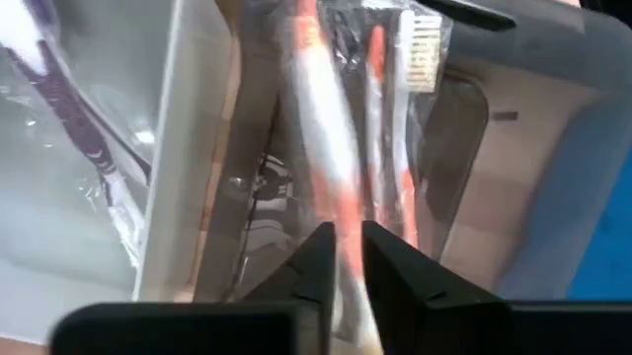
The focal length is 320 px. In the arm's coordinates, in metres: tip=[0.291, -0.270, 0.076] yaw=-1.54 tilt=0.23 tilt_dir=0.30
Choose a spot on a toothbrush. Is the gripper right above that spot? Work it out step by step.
Toothbrush: pixel (323, 109)
Spot straight below the gripper: (350, 211)
Error right in the picture ≈ -0.012 m
Error up in the picture ≈ 0.041 m
Picture right, in the arm's axes = (cos(yaw), sin(yaw)) = (cos(-1.54), sin(-1.54)) = (0.031, -1.000)
Picture up, in the arm's axes = (-sin(yaw), cos(yaw)) = (1.000, 0.031)
Move = error right × picture right + error up × picture up = -0.012 × (0.031, -1.000) + 0.041 × (1.000, 0.031) = (0.041, 0.013) m
Target = tip + move = (0.291, -0.270) + (0.041, 0.013) = (0.332, -0.257) m
Distance to move = √(0.041² + 0.013²) = 0.043 m
Lined up (within 0.02 m)? 0.043 ≥ 0.02, so no
